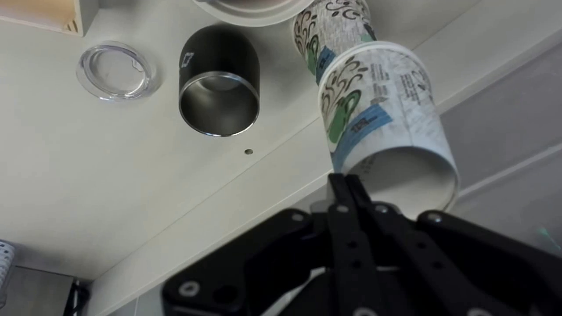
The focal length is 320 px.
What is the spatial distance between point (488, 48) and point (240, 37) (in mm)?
284

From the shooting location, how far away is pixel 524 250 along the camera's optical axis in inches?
3.99

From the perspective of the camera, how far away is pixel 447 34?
410 millimetres

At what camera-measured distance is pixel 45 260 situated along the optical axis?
724 millimetres

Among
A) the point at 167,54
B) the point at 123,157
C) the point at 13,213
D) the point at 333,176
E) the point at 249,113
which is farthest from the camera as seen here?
the point at 13,213

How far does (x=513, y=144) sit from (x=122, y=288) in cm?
78.2

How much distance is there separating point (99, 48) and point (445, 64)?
41.2 centimetres

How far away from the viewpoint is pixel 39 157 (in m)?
0.49

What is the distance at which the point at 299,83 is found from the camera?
1.482 feet

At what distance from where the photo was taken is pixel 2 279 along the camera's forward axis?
63.3cm

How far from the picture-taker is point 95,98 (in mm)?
423

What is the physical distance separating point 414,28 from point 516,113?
6.17 inches

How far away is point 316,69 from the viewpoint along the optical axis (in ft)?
0.97

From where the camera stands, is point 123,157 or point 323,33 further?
point 123,157

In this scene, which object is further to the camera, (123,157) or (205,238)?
(205,238)

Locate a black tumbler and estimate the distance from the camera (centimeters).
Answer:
[220, 52], 32.0 centimeters

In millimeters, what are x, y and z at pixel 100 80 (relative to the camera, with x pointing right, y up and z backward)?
(-228, 99, -403)

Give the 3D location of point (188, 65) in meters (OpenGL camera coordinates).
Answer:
(-0.093, 0.093, -0.317)
